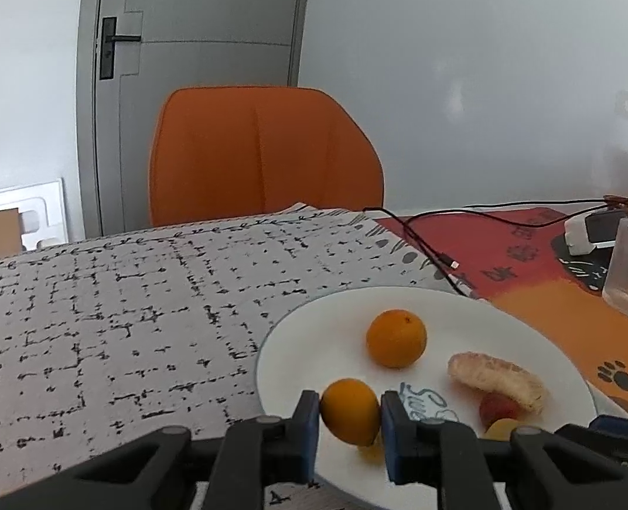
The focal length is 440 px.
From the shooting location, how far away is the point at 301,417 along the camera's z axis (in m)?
0.108

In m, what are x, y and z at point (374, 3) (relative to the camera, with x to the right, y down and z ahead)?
(0.174, -0.822, 1.239)

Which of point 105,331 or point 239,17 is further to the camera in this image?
point 239,17

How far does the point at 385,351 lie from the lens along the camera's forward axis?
0.920 ft

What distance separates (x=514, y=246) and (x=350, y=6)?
1175 mm

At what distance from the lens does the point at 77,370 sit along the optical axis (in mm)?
260

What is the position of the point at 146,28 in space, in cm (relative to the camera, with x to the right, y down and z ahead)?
(-62.9, -84.1, 137.0)

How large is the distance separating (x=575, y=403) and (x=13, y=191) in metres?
1.735

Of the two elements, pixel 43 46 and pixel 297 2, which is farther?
pixel 297 2

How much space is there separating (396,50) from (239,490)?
132.2 centimetres

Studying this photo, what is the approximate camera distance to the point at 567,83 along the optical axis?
29.14 inches

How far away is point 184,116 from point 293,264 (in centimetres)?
42.2

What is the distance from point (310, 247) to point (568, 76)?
68.9cm

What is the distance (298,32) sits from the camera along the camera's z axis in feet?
5.401

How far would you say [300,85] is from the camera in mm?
1713

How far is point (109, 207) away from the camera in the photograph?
1.564 metres

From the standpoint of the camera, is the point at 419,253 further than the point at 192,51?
No

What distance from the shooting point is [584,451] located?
0.073 meters

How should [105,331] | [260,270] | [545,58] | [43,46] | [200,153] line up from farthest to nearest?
[43,46] > [545,58] > [200,153] > [260,270] > [105,331]

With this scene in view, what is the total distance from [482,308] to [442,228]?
0.299 metres

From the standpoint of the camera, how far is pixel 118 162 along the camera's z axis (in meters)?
1.522

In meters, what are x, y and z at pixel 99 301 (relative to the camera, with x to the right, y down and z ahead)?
(-0.187, 0.036, 0.345)

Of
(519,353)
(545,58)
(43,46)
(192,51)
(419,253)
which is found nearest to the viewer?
(519,353)
